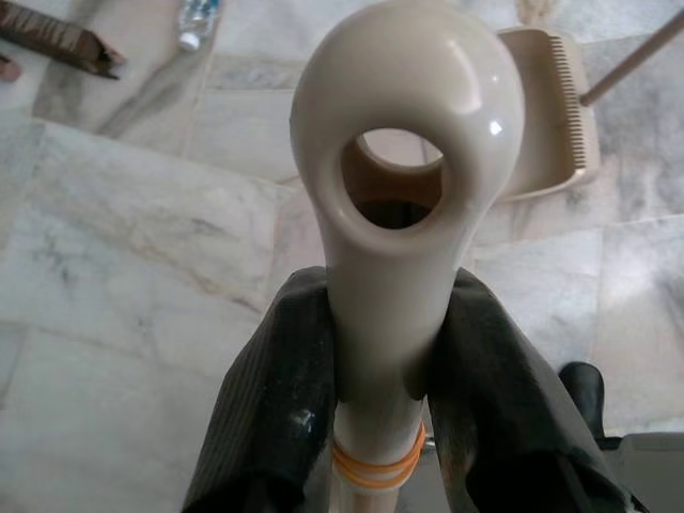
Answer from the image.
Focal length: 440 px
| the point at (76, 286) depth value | 67.3 cm |
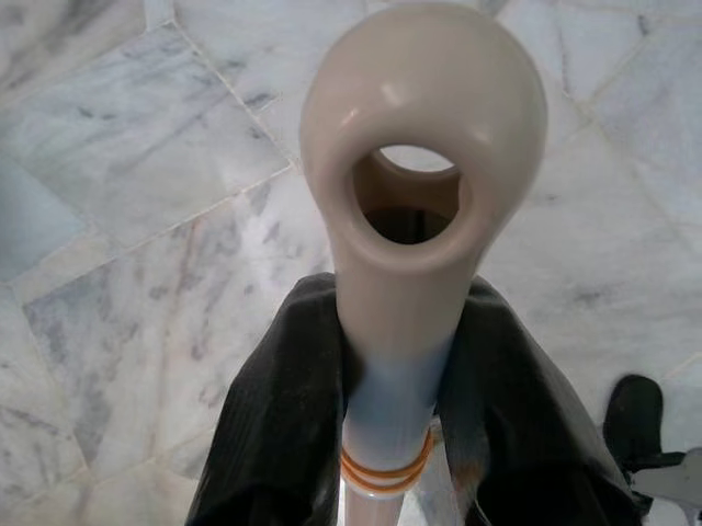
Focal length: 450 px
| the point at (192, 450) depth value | 68.4 cm |
